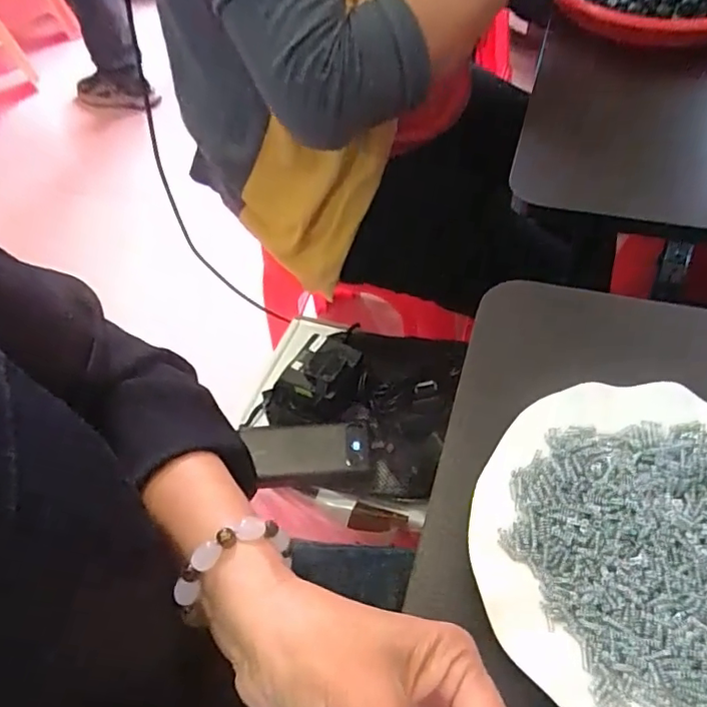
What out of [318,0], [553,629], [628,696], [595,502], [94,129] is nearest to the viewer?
[628,696]

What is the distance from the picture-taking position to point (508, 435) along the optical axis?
292 millimetres

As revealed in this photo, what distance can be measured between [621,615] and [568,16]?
59.4 centimetres

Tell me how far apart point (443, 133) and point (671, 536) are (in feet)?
2.13

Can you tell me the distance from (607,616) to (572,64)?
1.967 feet

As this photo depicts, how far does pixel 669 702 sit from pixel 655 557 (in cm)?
6.5

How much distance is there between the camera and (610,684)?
215 mm

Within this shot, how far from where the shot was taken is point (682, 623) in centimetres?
22.1

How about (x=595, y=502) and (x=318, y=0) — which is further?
(x=318, y=0)

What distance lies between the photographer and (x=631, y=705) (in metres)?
0.21

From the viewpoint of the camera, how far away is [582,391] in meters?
0.31

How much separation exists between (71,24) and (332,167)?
2271 mm

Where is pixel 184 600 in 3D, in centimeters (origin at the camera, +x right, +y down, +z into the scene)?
(-7.1, 10.8, 23.9)

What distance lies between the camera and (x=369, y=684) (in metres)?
0.18

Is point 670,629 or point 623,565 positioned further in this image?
point 623,565

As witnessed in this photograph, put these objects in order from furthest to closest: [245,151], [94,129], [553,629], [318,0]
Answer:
[94,129], [245,151], [318,0], [553,629]

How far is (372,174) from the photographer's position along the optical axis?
0.65 m

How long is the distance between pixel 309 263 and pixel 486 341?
1.456 ft

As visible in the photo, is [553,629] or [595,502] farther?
[595,502]

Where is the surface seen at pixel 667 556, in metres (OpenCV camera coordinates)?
(0.153, 0.099, 0.243)

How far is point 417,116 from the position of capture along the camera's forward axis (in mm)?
756

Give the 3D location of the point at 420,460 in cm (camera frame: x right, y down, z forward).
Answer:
(7.8, 12.5, 62.3)

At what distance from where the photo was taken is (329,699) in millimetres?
181
